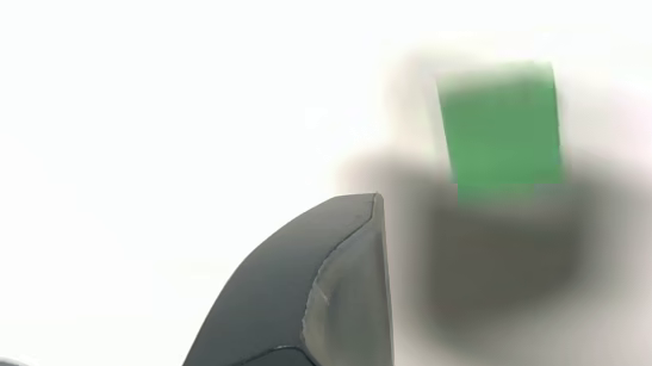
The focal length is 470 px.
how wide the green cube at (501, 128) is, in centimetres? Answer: About 4.0 centimetres.
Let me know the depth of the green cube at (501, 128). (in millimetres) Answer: About 170 millimetres.
